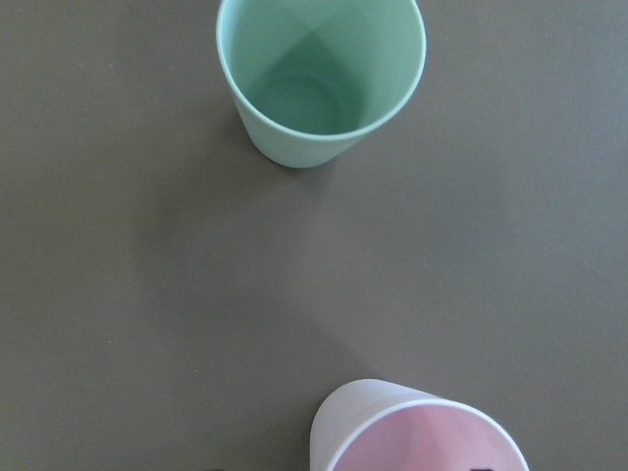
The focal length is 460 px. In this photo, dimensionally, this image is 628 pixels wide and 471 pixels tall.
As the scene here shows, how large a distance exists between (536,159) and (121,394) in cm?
26.3

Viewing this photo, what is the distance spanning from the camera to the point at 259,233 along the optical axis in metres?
0.242

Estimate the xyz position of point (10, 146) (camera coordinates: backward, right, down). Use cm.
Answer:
(-22.8, -15.3, -4.6)

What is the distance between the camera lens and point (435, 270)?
254 mm

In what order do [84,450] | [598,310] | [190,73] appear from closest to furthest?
[84,450]
[190,73]
[598,310]

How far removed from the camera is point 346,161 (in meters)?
0.253

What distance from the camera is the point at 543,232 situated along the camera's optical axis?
0.877 feet

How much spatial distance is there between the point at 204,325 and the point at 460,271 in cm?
14.2

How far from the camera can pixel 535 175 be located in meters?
0.271

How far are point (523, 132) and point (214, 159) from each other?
0.596ft

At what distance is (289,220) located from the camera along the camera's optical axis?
0.245 metres

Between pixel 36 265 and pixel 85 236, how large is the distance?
26 millimetres

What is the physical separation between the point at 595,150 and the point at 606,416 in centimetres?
15.7

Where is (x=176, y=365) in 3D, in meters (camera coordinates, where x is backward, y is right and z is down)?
(-0.228, -0.069, 0.064)

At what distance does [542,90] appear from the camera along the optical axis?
27.8 cm

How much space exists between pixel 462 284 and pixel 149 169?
0.592ft

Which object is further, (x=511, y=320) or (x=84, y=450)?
(x=511, y=320)

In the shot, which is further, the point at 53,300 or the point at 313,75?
the point at 313,75

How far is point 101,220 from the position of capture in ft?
0.757

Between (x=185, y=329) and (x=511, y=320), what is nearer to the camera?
(x=185, y=329)

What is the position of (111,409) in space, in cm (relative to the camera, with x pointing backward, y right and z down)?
(-22.2, -9.9, 8.3)

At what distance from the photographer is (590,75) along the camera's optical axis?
0.934 feet

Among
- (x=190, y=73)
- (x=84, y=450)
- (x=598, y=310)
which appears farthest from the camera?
(x=598, y=310)
